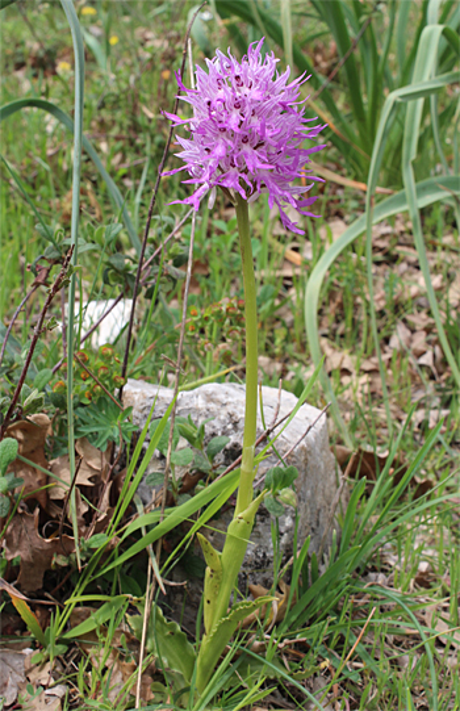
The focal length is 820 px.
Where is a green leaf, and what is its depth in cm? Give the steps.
Position in the image: (222, 638)
Edge pixels: (196, 682), (266, 596)
Apparent size = sqrt((266 - 196)^2 + (682 - 596)^2) = 111 px
True size: about 4.4 cm
Depth = focal length * true size / apparent size = 820 * 4.4 / 111 = 32.5 cm
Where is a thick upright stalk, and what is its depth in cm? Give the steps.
Position in the image: (249, 360)
Edge pixels: (238, 195), (246, 507)
Apparent size = sqrt((246 - 238)^2 + (507 - 195)^2) = 312 px
True size: about 11.4 cm
Depth = focal length * true size / apparent size = 820 * 11.4 / 312 = 30.0 cm
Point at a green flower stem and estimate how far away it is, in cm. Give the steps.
Position in the image: (243, 506)
Edge pixels: (200, 691), (243, 203)
Apparent size = sqrt((243 - 200)^2 + (691 - 203)^2) = 490 px
True size: about 18.9 cm
Depth = focal length * true size / apparent size = 820 * 18.9 / 490 = 31.6 cm
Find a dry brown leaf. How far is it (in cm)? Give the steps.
Position in the image: (32, 452)
Edge pixels: (30, 417), (42, 507)
Apparent size = sqrt((42 - 30)^2 + (507 - 417)^2) = 91 px
True size: about 4.1 cm
Depth = focal length * true size / apparent size = 820 * 4.1 / 91 = 36.9 cm
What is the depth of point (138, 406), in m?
0.41
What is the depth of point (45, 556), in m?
0.36
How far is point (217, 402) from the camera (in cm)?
40.2
